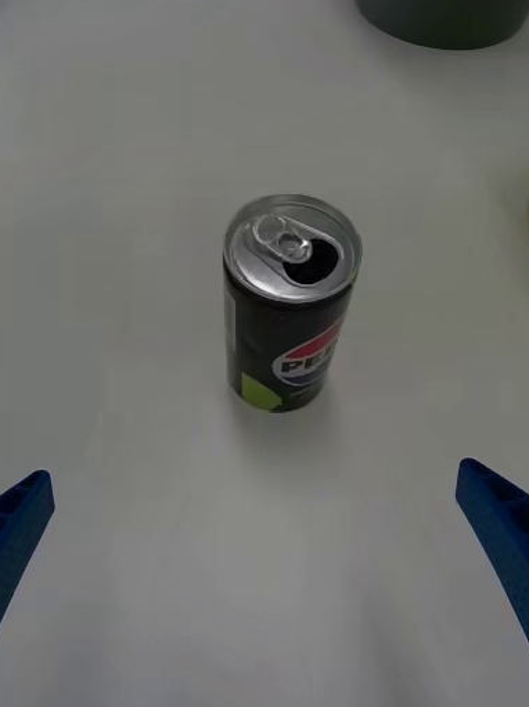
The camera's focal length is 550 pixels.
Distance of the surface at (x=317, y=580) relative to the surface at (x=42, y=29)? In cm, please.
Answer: That's roughly 45.3 centimetres.
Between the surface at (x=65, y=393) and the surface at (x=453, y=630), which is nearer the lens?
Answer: The surface at (x=453, y=630), it seems.
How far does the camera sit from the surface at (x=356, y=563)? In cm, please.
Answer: Depth: 24.1 centimetres.
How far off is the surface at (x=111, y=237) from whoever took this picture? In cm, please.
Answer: The surface at (x=111, y=237) sits about 32.0 centimetres away.
